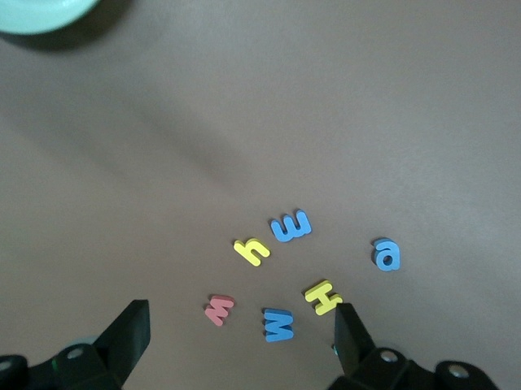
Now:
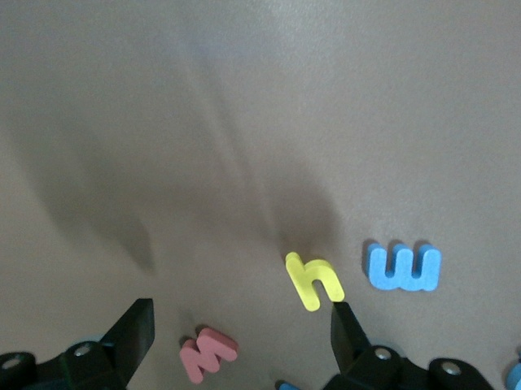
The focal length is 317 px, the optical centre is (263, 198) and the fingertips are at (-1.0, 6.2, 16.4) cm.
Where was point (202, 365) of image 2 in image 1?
[218, 315]
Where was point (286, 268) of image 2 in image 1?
[235, 249]
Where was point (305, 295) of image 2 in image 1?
[250, 259]
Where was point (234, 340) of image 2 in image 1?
[230, 296]
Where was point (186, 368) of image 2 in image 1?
[211, 319]
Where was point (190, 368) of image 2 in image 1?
[213, 318]
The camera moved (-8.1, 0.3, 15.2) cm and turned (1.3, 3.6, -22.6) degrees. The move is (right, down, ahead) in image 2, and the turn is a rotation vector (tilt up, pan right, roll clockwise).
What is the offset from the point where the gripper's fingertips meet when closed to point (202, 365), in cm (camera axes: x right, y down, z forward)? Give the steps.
In image 1: (218, 315)
Lens distortion: small
Corrected for the turn = (218, 315) rotated by (-1.3, -3.6, 22.6) degrees = (153, 294)
Disparity in y = 294 - 365 = -71 px
Pixels from centre = 294 - 198 = 96 px
Depth = (focal length * move down - pixels from centre * move ahead) / disparity = (317 * 0.3 - 96 * 15.2) / (-71) = (95.1 - 1459.2) / (-71) = -1364.1 / (-71) = 19.2 cm
Right of the camera = (x - centre x) * depth / focal length = (202 - 263) * 19.2 / 317 = -3.7 cm
Down from the camera = (y - centre y) * depth / focal length = (365 - 198) * 19.2 / 317 = 10.1 cm
From the fingertips = (right, down, depth) - fingertips = (-3.7, 10.1, 19.2) - (-1.0, 6.2, 16.4) = (-2.7, 3.9, 2.8) cm
Is that point where the fingertips would close? no
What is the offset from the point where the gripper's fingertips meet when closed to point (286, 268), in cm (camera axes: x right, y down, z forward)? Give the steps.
In image 1: (235, 249)
Lens distortion: small
Corrected for the turn = (235, 249) rotated by (-1.3, -3.6, 22.6) degrees = (196, 238)
Disparity in x = 196 - 286 = -90 px
Pixels from centre = 196 - 263 = -67 px
Depth = (focal length * move right - pixels from centre * move ahead) / disparity = (317 * (-8.1) - (-67) * 15.2) / (-90) = (-2567.7 - (-1018.4)) / (-90) = -1549.3 / (-90) = 17.2 cm
Right of the camera = (x - centre x) * depth / focal length = (286 - 263) * 17.2 / 317 = 1.2 cm
Down from the camera = (y - centre y) * depth / focal length = (268 - 198) * 17.2 / 317 = 3.8 cm
From the fingertips = (right, down, depth) - fingertips = (1.2, 3.8, 17.2) - (-1.0, 6.2, 16.4) = (2.2, -2.4, 0.8) cm
Is that point where the fingertips would close? no
